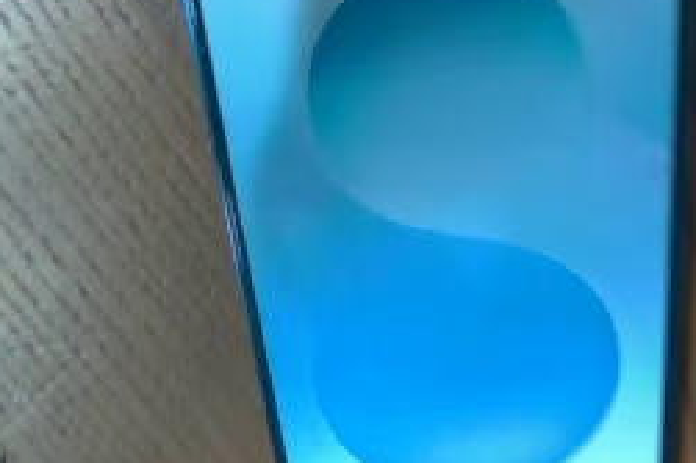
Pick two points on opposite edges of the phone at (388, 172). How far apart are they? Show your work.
Physical size ≈ 7.7 cm
Endpoints: (224, 188), (691, 144)
Size in the image = sqrt((691 - 224)^2 + (188 - 144)^2) = 469 px
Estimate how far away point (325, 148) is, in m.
0.145
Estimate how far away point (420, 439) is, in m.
0.172
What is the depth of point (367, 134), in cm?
14.4
